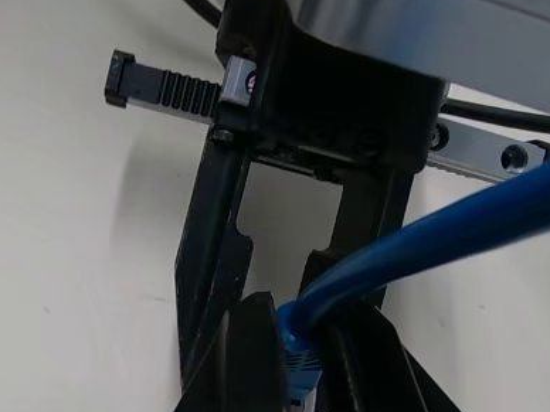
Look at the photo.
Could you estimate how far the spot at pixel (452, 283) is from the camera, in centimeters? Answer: Roughly 18.3 centimeters.
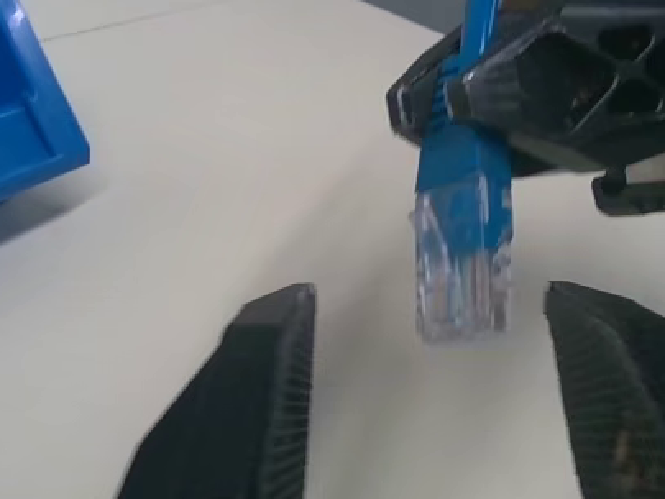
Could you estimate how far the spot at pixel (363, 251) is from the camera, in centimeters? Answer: Roughly 28.8 centimeters.
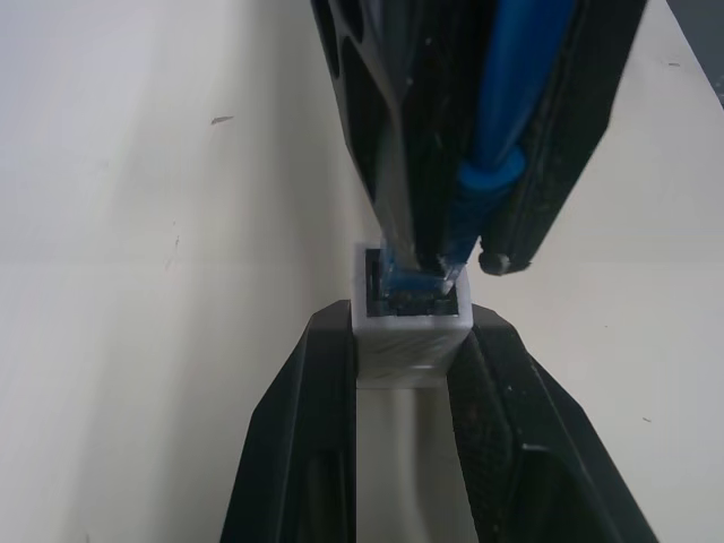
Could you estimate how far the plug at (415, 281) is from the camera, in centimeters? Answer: Roughly 7.0 centimeters.
